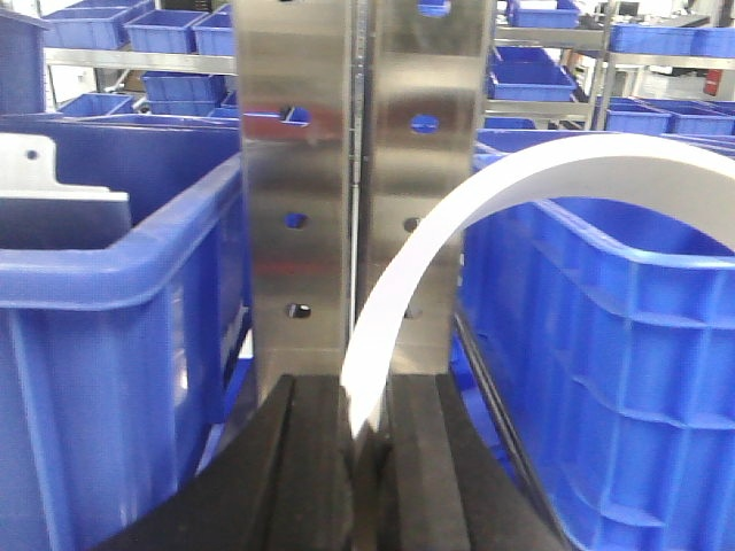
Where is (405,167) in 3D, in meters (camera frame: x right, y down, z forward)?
(0.024, -0.038, 0.256)

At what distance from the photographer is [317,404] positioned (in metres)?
0.10

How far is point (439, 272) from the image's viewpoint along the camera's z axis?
30.6 centimetres

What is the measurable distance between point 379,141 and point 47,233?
0.14m

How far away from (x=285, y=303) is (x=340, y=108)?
0.10 metres

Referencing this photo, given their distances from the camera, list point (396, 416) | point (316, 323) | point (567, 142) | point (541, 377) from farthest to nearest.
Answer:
1. point (541, 377)
2. point (316, 323)
3. point (567, 142)
4. point (396, 416)

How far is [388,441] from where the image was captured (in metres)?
0.09

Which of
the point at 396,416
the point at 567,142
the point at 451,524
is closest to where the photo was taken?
the point at 451,524

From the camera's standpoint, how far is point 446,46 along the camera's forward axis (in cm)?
23.6

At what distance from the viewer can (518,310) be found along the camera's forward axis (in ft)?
1.41

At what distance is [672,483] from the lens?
268mm

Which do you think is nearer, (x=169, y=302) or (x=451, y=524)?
(x=451, y=524)

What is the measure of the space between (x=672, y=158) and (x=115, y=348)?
193mm

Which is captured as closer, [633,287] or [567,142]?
[567,142]

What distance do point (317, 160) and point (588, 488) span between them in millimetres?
216

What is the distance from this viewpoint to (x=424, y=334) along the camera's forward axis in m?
0.35

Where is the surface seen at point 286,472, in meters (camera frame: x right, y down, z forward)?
(-0.010, 0.033, 0.083)

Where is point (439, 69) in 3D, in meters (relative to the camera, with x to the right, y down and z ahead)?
(0.036, -0.076, 0.239)

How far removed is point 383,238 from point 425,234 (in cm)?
15.2

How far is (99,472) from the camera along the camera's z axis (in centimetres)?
23.5

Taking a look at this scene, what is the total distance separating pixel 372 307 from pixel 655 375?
200mm

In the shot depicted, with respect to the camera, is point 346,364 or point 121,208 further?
point 121,208

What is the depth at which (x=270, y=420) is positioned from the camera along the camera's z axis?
0.312 feet
